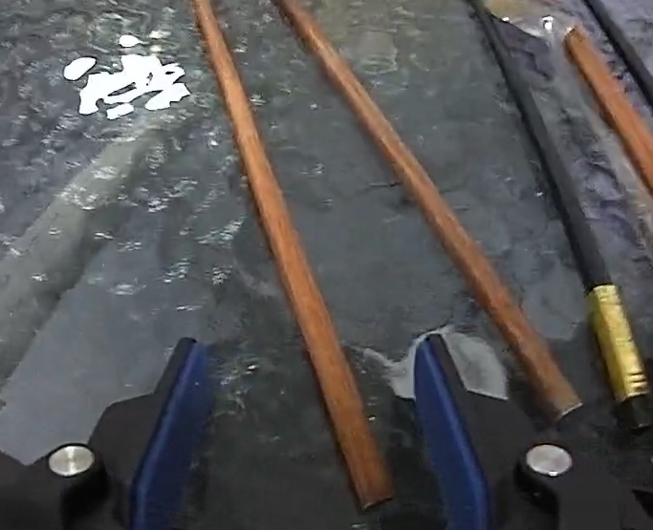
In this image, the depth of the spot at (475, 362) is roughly 5.6 in.
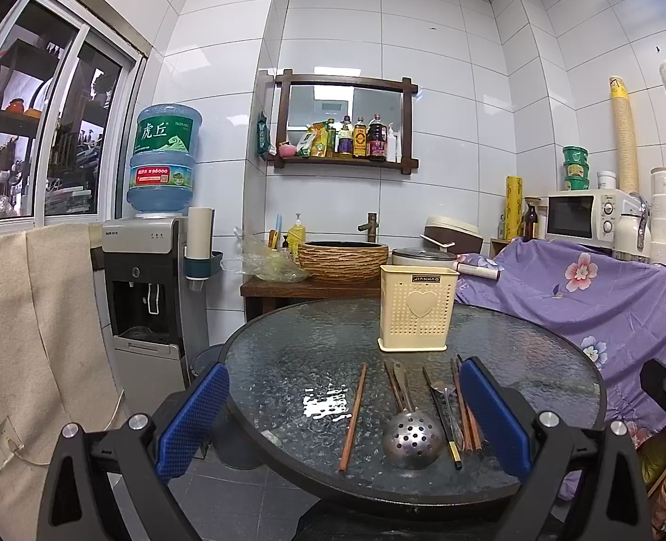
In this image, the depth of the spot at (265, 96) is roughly 46.7 in.
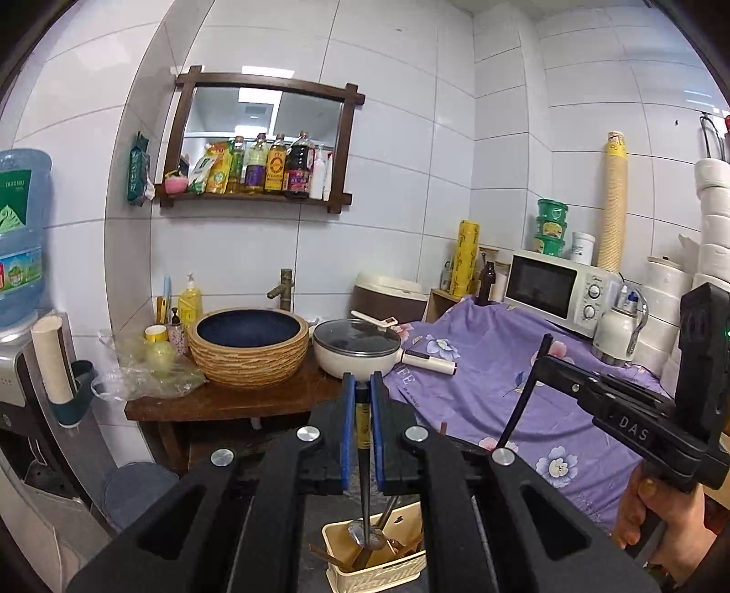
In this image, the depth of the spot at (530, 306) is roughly 39.3 in.
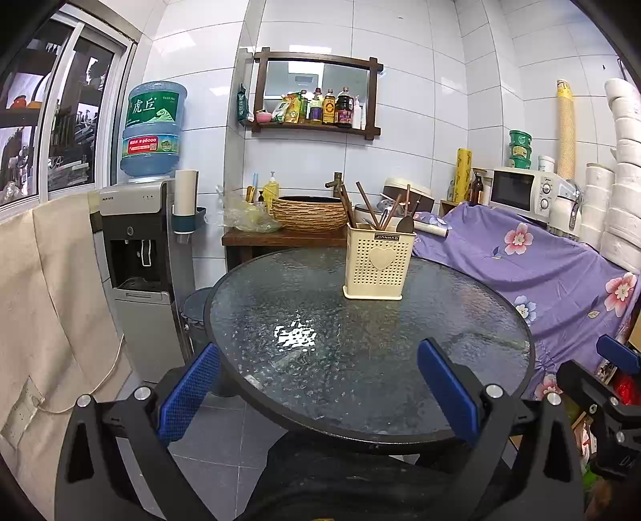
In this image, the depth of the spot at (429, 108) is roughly 49.8 in.
